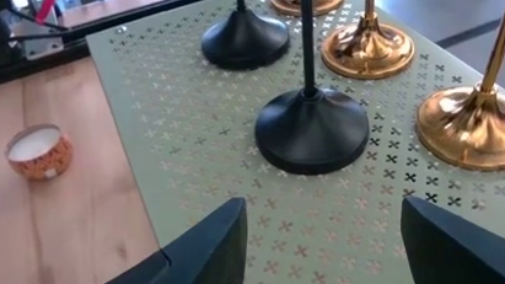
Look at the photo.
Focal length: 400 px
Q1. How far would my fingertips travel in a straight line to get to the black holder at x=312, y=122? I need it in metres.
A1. Around 0.116 m.

